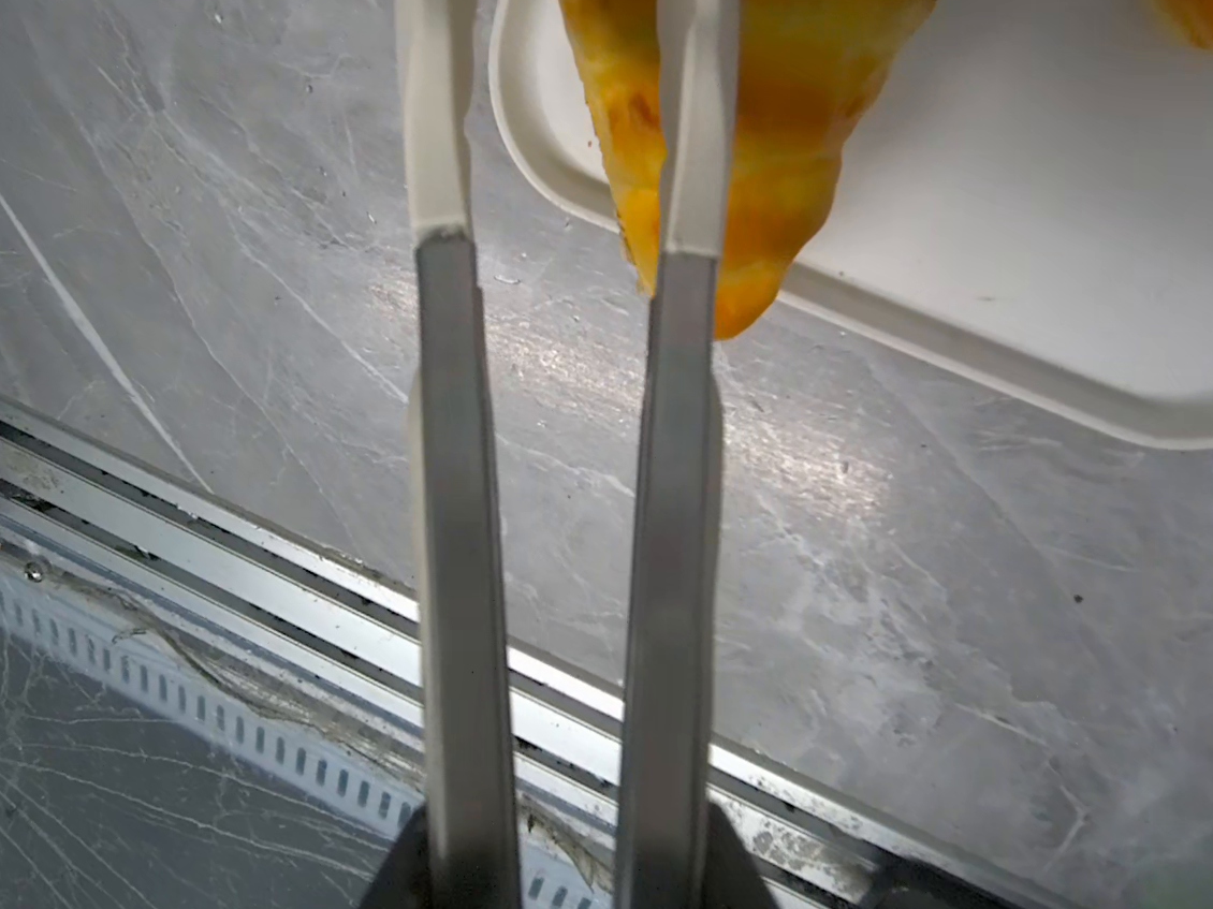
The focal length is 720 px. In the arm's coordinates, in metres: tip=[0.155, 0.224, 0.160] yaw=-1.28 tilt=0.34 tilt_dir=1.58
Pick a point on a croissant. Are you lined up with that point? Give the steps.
Croissant: pixel (801, 29)
Spot straight below the gripper: (555, 840)
Gap right in the image ≈ 0.017 m
Gap up in the image ≈ 0.096 m
Image right, in the arm's axes = (cos(yaw), sin(yaw)) = (cos(-1.28), sin(-1.28)) = (0.287, -0.958)
Image up, in the arm's axes = (-sin(yaw), cos(yaw)) = (0.958, 0.287)
Move = gap right × image right + gap up × image up = 0.017 × (0.287, -0.958) + 0.096 × (0.958, 0.287) = (0.097, 0.011) m
Target = tip + move = (0.155, 0.224) + (0.097, 0.011) = (0.252, 0.235) m
Length of the move = √(0.097² + 0.011²) = 0.098 m
Lined up (within 0.02 m)? 0.098 ≥ 0.02, so no
